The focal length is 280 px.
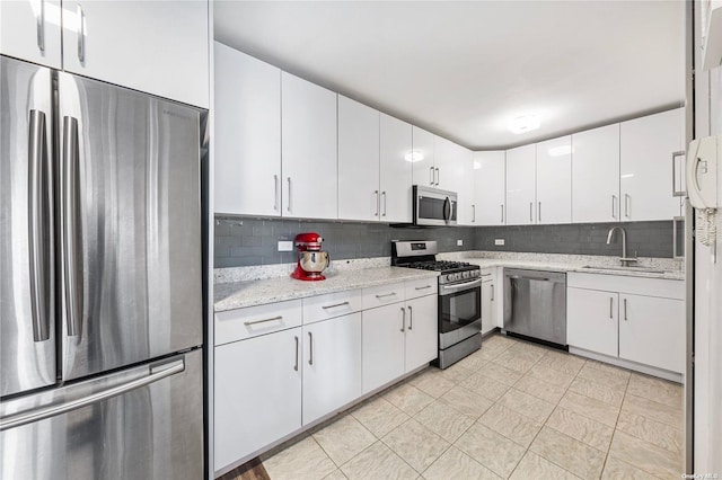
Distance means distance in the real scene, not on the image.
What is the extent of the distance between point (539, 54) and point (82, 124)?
2482 millimetres

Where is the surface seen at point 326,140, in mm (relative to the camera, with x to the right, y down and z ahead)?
(-265, -769, 2123)

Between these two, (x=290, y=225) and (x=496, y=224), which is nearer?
(x=290, y=225)

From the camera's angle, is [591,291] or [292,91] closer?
[292,91]

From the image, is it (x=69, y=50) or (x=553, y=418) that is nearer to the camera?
(x=69, y=50)

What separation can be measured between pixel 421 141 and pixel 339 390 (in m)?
2.43

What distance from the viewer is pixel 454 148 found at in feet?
11.0

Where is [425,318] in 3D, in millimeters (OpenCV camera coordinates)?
(582, 703, 2473)

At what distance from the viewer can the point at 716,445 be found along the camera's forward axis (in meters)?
0.66

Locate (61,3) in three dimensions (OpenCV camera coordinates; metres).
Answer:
(-1.05, -0.82, 0.96)

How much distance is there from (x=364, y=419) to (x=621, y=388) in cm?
215

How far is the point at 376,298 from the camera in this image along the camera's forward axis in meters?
2.08

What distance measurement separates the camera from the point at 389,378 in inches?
86.0

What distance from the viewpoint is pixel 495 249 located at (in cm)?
416

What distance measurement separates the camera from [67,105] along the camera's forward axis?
966mm

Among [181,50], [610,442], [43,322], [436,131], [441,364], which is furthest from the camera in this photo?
[436,131]

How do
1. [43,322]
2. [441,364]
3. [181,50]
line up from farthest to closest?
[441,364], [181,50], [43,322]

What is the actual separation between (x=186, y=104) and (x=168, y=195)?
0.43 m

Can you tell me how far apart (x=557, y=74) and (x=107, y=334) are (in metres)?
3.08

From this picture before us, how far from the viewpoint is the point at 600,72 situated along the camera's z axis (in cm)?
203

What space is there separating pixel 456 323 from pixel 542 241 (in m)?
1.93

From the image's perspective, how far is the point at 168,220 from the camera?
1173 mm

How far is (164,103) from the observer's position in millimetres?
1170
